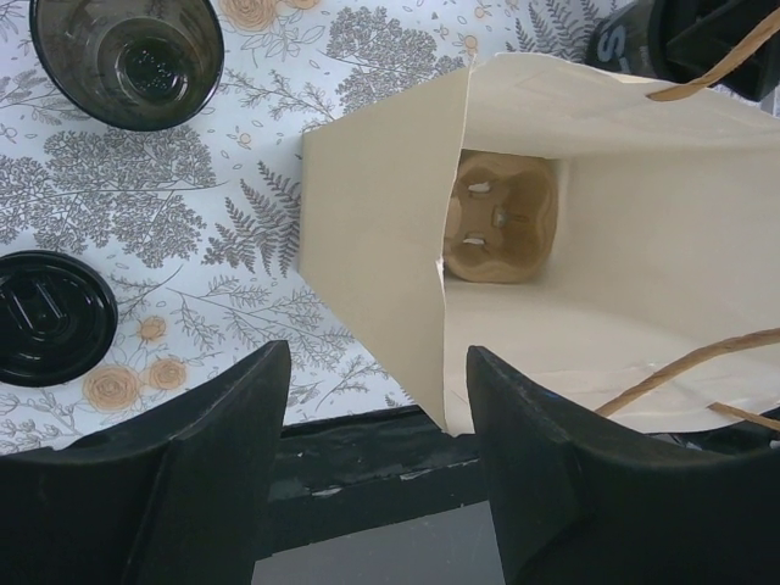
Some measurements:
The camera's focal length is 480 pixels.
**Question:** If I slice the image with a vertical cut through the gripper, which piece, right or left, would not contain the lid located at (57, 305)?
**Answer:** right

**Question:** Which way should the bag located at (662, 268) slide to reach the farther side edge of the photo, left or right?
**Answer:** left

